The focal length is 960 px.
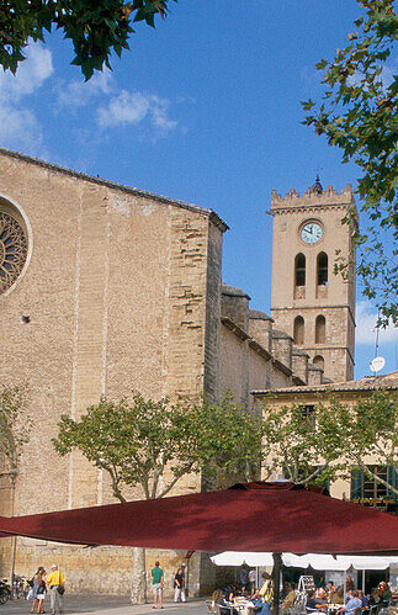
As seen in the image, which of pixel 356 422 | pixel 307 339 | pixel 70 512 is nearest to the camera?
pixel 70 512

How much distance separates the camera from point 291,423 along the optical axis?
3598cm

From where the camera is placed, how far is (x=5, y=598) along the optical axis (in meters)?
30.5

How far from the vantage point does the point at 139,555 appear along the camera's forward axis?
105 ft

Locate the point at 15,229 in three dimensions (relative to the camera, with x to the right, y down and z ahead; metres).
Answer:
(-7.56, -3.17, 39.98)

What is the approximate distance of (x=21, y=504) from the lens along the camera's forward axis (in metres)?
36.8

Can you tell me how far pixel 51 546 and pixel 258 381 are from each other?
15537 millimetres

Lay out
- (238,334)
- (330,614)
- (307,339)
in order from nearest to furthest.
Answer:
(330,614), (238,334), (307,339)

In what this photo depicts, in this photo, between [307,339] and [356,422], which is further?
[307,339]

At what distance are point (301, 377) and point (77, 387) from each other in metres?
24.8

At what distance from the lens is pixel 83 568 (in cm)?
3509

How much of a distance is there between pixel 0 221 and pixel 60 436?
1156 centimetres

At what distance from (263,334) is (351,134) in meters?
40.5

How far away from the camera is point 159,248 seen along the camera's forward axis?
37103 millimetres

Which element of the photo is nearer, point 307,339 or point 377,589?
point 377,589

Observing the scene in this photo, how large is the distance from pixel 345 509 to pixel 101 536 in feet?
5.08

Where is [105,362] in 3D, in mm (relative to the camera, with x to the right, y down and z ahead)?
(-3589, 2142, 36930)

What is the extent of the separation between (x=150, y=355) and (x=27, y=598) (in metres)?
9.88

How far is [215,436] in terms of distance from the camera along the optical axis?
31.8m

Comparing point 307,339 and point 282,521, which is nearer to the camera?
point 282,521

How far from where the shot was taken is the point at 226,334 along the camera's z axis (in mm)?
40353

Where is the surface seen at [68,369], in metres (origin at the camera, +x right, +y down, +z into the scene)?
(-5.08, 2.41, 37.50)

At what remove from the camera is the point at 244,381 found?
44521 millimetres
